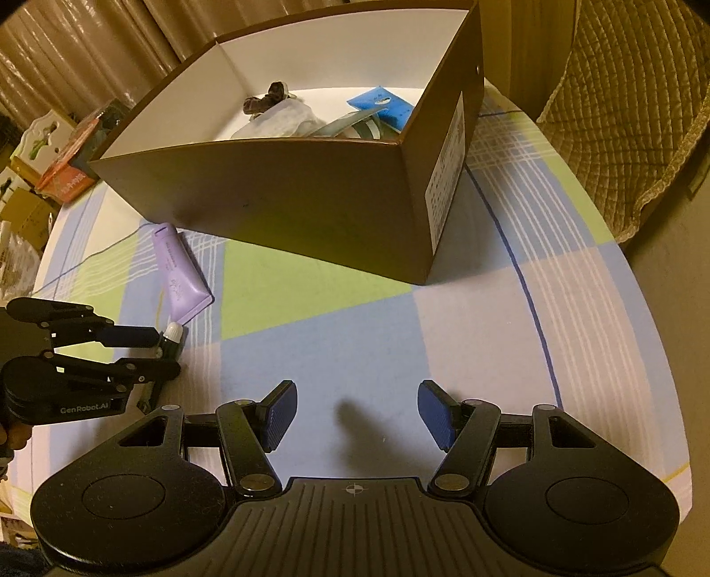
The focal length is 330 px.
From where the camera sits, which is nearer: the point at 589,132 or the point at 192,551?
the point at 192,551

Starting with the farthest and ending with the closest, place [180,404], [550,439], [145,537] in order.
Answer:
[180,404]
[550,439]
[145,537]

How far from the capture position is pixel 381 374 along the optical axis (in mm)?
200

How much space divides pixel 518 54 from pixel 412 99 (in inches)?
24.11

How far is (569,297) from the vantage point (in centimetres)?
18.5

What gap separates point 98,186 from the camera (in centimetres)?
45.1

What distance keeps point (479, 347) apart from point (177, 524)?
0.600 feet

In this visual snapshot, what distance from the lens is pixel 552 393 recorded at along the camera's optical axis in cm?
16.7

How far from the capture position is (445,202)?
0.678ft

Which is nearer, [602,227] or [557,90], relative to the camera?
[602,227]

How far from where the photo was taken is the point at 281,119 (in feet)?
1.019

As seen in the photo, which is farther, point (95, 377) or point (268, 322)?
point (268, 322)

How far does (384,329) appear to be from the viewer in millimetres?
211

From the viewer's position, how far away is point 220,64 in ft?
1.100

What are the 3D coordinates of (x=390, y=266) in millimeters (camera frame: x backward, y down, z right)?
(-208, -26, 23)

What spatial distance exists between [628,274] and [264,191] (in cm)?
25.3

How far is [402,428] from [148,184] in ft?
0.902

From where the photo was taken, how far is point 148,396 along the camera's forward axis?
228 millimetres

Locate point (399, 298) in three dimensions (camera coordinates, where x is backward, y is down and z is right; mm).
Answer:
(-217, -6, 29)

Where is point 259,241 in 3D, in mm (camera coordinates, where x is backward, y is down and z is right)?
(-257, -54, -76)

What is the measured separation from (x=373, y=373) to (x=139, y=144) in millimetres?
355

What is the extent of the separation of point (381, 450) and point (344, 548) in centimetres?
14.8

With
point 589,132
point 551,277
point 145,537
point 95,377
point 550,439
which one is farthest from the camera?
point 589,132
